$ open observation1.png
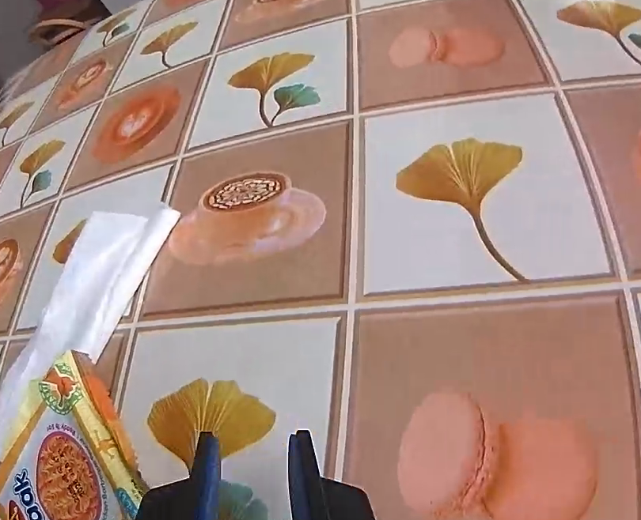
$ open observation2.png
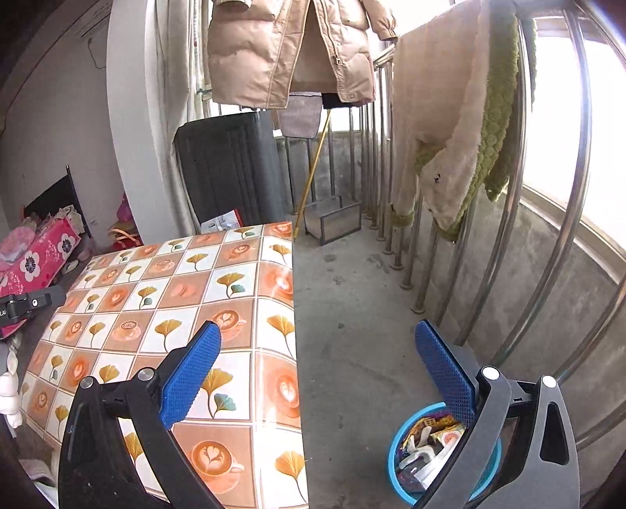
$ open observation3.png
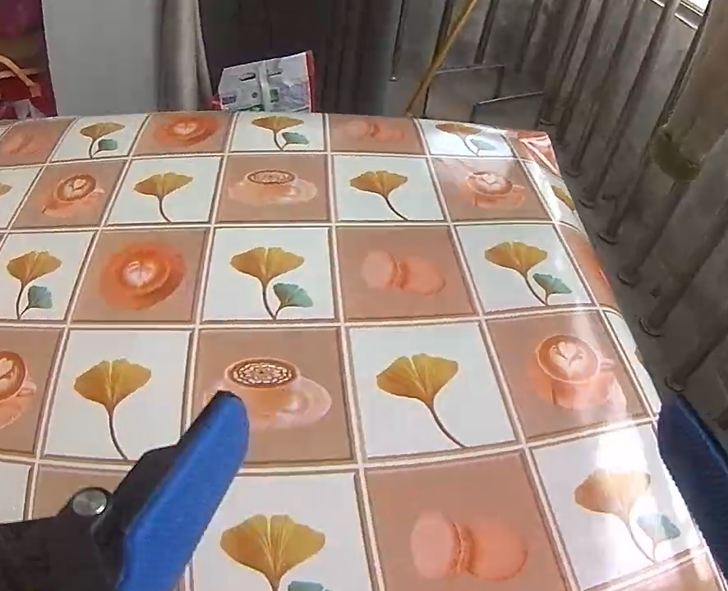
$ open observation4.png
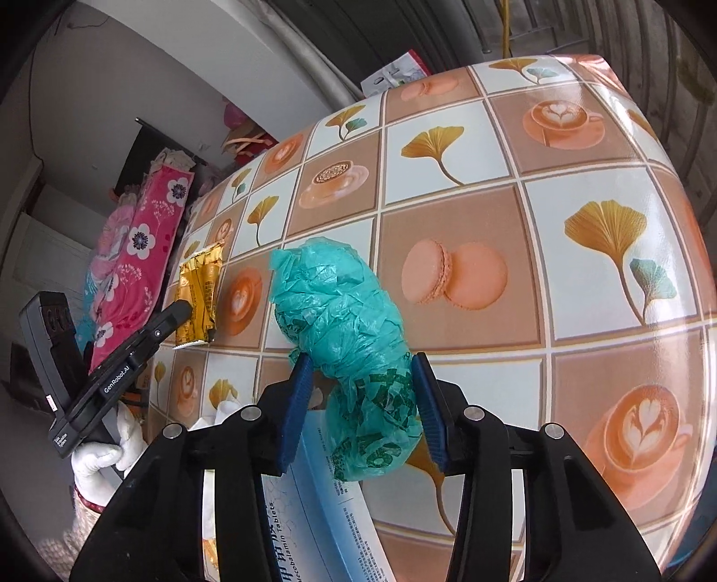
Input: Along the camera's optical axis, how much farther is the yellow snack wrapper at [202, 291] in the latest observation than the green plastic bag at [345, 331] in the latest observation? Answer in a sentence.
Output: The depth gap between the green plastic bag at [345, 331] in the latest observation and the farther yellow snack wrapper at [202, 291] in the latest observation is 10.0 cm.
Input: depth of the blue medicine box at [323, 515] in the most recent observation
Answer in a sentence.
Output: The estimated depth of the blue medicine box at [323, 515] in the most recent observation from the camera is 9.8 cm.
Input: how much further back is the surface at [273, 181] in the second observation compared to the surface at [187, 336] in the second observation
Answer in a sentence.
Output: The distance from the camera to the surface at [273, 181] in the second observation exceeds that to the surface at [187, 336] in the second observation by 88.0 cm.
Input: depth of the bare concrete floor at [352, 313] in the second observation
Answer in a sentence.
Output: The bare concrete floor at [352, 313] in the second observation lies at roughly 92.7 cm from the camera.
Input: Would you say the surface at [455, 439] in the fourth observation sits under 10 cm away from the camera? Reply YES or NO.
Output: YES
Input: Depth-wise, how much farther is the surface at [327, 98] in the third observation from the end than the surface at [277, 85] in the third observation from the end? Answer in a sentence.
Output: The distance from the camera to the surface at [327, 98] in the third observation from the end minus the distance to the surface at [277, 85] in the third observation from the end comes out to 36.4 cm.
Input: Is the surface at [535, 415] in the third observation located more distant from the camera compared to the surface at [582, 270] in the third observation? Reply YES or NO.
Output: NO
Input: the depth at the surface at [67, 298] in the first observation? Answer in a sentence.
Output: The surface at [67, 298] in the first observation has a depth from the camera of 21.2 cm.
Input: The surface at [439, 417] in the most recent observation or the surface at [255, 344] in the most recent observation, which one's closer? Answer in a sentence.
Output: From the camera's viewpoint, the closer of the surface at [255, 344] in the most recent observation and the surface at [439, 417] in the most recent observation is the surface at [439, 417] in the most recent observation.
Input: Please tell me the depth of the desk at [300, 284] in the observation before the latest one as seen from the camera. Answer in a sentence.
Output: In camera coordinates, the desk at [300, 284] in the observation before the latest one has a depth of 35.8 cm.
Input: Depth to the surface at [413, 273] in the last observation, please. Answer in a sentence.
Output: The z-distance from the camera to the surface at [413, 273] in the last observation is 15.6 cm.
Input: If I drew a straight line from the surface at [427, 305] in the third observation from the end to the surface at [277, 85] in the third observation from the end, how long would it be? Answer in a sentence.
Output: distance from the surface at [427, 305] in the third observation from the end to the surface at [277, 85] in the third observation from the end is roughly 95.8 cm
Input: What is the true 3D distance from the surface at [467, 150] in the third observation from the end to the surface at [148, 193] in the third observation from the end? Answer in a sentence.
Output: The vector from the surface at [467, 150] in the third observation from the end to the surface at [148, 193] in the third observation from the end has a length of 138.2 cm.
